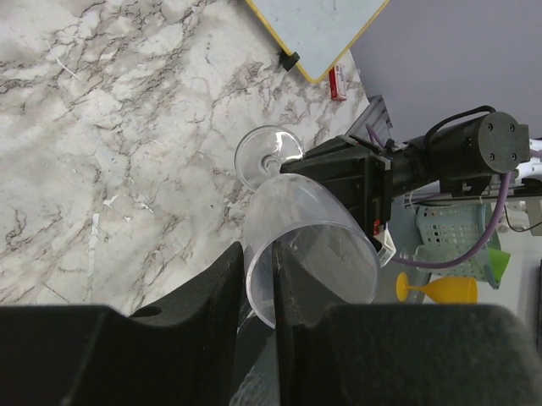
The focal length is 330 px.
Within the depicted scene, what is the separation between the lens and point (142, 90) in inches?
14.74

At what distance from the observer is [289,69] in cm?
53.6

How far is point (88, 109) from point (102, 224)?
11.7 cm

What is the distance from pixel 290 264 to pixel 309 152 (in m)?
0.235

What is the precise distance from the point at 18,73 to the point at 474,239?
37.22 inches

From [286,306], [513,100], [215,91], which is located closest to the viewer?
[286,306]

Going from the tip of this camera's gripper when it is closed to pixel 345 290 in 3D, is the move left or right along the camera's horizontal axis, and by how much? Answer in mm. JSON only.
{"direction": "right", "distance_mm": 41}

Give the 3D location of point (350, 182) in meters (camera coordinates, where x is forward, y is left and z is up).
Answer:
(0.332, -0.076, 0.025)

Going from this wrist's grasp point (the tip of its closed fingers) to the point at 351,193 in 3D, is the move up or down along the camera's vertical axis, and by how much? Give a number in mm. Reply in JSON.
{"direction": "up", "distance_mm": 33}

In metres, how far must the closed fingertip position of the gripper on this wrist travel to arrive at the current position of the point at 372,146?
0.222

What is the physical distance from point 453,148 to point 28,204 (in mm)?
398

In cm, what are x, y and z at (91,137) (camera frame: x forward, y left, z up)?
(33.3, 18.4, 7.1)

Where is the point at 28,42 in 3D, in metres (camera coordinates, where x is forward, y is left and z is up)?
(0.297, 0.222, 0.149)

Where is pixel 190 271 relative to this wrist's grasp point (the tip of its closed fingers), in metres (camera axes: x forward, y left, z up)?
(0.262, 0.097, -0.061)

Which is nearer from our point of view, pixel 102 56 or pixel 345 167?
pixel 345 167

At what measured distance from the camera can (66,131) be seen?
0.315 meters

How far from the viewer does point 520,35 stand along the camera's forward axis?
61.0 cm

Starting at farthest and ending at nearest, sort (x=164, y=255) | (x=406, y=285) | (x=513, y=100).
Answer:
1. (x=406, y=285)
2. (x=513, y=100)
3. (x=164, y=255)

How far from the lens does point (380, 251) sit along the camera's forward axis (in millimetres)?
383

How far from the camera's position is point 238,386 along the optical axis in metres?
0.455

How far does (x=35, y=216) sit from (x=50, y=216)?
0.039 feet

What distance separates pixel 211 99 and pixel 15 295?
30.7 centimetres

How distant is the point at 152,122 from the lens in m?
0.381

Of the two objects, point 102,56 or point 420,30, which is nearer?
point 102,56

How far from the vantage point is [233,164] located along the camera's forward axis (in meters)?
0.469

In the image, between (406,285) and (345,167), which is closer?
(345,167)

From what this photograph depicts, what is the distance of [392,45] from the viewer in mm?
730
